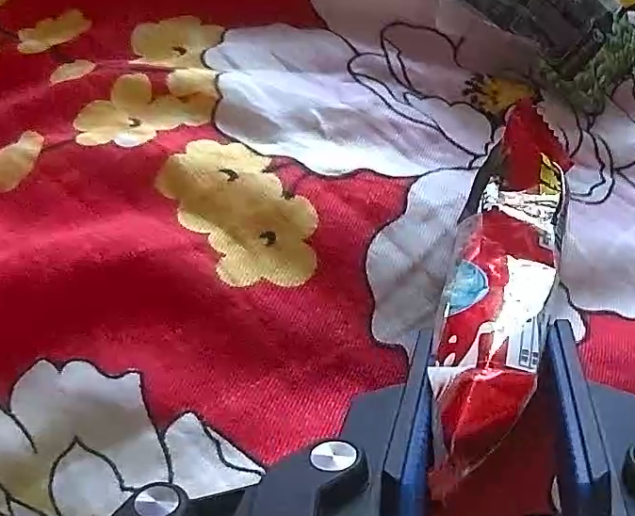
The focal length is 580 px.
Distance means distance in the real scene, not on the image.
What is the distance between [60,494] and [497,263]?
10.4 centimetres

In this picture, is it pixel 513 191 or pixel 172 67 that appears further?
pixel 172 67

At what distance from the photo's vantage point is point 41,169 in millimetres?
135

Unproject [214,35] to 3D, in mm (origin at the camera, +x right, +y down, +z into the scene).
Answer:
(-34, -66, 167)

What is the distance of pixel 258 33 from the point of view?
170 millimetres

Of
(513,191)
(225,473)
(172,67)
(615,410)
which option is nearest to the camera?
(615,410)

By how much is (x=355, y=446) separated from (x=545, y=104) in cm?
13.3

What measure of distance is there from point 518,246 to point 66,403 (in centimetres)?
10.3

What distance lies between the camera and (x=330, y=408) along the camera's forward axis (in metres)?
0.116

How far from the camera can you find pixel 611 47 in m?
0.163

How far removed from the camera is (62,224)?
127mm

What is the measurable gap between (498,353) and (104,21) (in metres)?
0.152

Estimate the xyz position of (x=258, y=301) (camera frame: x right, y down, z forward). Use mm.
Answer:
(-13, 9, 125)

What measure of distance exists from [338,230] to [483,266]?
3.5 centimetres

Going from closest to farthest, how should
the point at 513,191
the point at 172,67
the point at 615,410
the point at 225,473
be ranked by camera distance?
the point at 615,410, the point at 225,473, the point at 513,191, the point at 172,67

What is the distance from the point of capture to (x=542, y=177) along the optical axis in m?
0.132

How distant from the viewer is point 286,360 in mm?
121

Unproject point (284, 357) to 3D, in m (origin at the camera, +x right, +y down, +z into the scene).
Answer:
(-0.008, 0.021, 0.121)

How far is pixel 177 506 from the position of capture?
74 mm

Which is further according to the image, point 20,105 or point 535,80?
point 535,80

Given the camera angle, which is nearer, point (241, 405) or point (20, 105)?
point (241, 405)

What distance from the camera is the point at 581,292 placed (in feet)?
0.441

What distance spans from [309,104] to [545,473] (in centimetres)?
11.1
